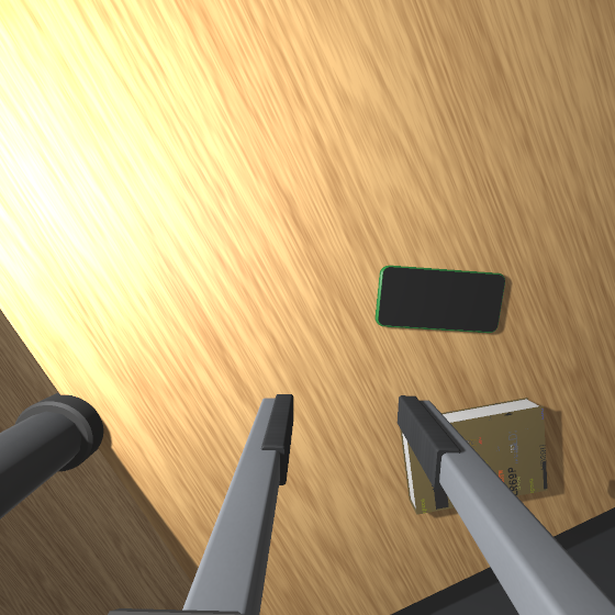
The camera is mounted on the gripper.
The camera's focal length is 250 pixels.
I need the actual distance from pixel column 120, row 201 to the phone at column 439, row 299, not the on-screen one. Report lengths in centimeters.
Around 38.7cm.
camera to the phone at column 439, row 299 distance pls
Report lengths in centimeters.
Estimated at 30.7cm.
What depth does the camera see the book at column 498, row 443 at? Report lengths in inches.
12.5in or so.
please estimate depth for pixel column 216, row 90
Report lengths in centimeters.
I'd estimate 27.6cm.
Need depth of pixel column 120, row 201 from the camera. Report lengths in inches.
About 11.3in.
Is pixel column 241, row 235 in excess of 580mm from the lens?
no
